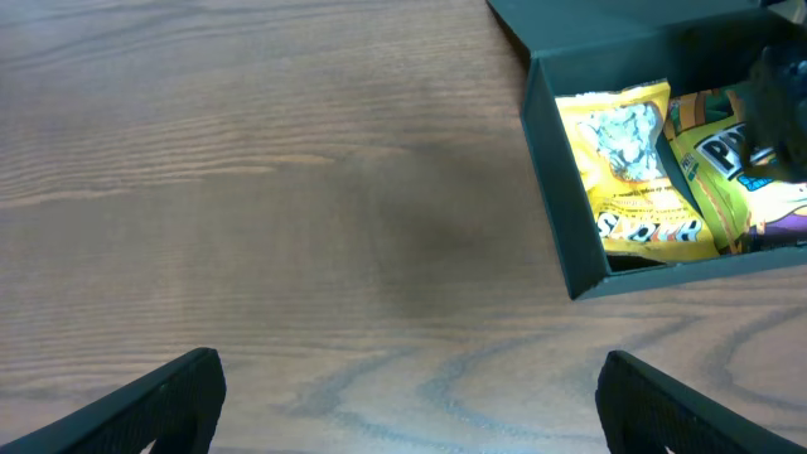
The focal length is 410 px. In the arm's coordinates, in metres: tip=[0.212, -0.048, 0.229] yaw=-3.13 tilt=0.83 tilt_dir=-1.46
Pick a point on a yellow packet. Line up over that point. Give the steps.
Yellow packet: at (651, 227)
Spot straight below the gripper: (438, 381)
Error right in the picture ≈ 0.163 m
Error up in the picture ≈ 0.108 m
Picture right, in the arm's axes = (cos(yaw), sin(yaw)) = (cos(-3.13), sin(-3.13)) = (-1.000, -0.012)
Picture up, in the arm's axes = (-sin(yaw), cos(yaw)) = (0.012, -1.000)
Move = error right · picture right + error up · picture up = 0.163 · (-1.000, -0.012) + 0.108 · (0.012, -1.000) = (-0.162, -0.110) m
Target = tip + move = (0.212, -0.048) + (-0.162, -0.110) = (0.050, -0.158) m
Length of the move = √((-0.162)² + (-0.110)²) = 0.196 m
Lined up before moving (within 0.02 m)? 0.196 ≥ 0.02, so no
